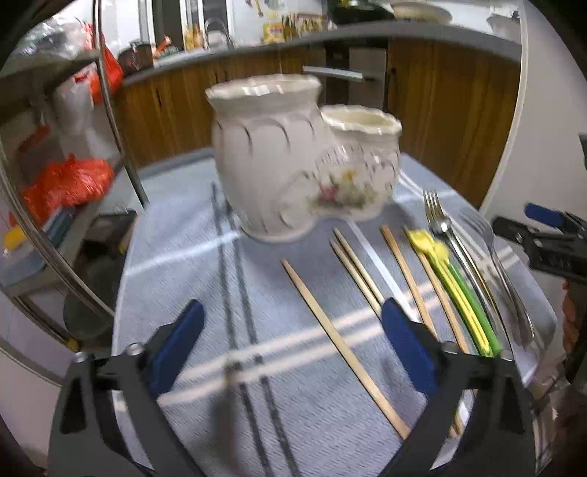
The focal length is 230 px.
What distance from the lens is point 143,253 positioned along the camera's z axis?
7.96 inches

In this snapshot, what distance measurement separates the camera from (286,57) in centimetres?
106.1

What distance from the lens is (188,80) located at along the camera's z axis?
1060 mm

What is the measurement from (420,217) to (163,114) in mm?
1577

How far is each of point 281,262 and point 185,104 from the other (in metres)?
1.504

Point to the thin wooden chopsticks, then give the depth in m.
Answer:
(344,349), 0.134 m

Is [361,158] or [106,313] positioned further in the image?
[106,313]

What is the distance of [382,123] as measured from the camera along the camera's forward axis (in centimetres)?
18.9

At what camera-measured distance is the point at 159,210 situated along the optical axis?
0.833ft

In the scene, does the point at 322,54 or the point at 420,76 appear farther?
the point at 322,54

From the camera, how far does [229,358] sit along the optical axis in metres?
0.133

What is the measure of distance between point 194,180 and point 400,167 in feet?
4.293

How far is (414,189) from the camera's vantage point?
0.262 metres

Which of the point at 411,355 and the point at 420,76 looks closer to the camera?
the point at 411,355

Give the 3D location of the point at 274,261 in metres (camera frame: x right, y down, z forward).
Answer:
(-0.013, 0.017, 0.192)

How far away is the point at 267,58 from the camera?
3.686ft

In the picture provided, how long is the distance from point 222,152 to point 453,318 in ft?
0.708

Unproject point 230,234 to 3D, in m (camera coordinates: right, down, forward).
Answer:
(-0.059, -0.006, 0.216)
